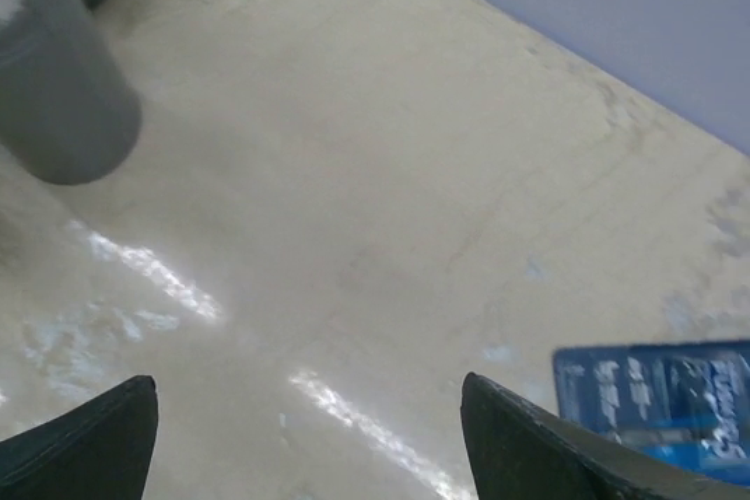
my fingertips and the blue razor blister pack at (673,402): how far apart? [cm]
35.1 cm

